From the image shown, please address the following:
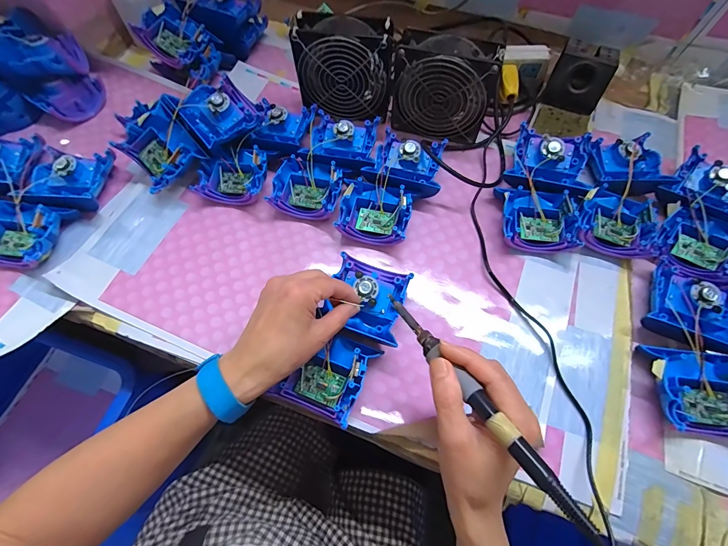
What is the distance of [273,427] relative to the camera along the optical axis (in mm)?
547

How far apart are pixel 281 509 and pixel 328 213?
1.274ft

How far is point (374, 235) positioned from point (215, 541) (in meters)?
0.389

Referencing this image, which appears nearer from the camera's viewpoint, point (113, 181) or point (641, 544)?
point (641, 544)

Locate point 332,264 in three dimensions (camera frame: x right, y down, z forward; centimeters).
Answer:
(-3.7, -1.0, 41.4)

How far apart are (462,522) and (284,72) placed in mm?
621

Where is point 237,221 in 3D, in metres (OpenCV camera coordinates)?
(-0.158, -0.065, 0.441)

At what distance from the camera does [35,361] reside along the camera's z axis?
776 millimetres

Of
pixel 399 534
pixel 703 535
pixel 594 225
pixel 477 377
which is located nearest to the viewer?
pixel 477 377

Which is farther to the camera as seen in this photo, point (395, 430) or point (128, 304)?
point (128, 304)

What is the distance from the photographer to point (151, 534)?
0.435 metres

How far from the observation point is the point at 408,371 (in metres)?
0.361

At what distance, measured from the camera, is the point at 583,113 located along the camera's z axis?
0.476 meters

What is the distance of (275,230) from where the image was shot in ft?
1.429

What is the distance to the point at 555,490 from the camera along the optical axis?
20.1 centimetres

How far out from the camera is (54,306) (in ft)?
1.285

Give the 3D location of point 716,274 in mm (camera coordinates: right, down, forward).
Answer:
(374, 2, 374)

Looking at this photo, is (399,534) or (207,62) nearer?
(399,534)

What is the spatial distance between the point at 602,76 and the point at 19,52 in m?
0.748

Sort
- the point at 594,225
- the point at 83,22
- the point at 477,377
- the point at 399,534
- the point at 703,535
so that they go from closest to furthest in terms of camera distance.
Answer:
the point at 477,377 → the point at 703,535 → the point at 594,225 → the point at 399,534 → the point at 83,22

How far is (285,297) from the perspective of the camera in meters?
0.284

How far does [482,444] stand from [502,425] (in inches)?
0.89

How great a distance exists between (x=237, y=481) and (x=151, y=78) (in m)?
0.600
